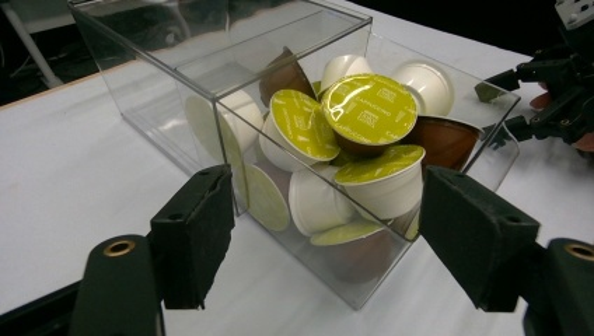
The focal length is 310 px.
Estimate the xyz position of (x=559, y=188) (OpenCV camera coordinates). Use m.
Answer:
(0.270, 0.021, 0.310)

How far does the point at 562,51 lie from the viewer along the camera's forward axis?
328mm

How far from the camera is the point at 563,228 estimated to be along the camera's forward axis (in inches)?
10.92

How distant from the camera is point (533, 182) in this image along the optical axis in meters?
0.315

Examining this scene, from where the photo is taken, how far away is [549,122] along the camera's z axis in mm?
305

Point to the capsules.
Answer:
(367, 108)

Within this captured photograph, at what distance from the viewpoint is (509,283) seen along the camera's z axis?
0.070 m

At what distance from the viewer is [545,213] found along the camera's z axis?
11.37 inches

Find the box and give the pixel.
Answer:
(174, 90)

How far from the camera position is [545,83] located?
32.7 centimetres

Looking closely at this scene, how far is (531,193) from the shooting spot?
30.5 cm

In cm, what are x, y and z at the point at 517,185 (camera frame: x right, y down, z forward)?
(22.8, 1.8, 31.2)
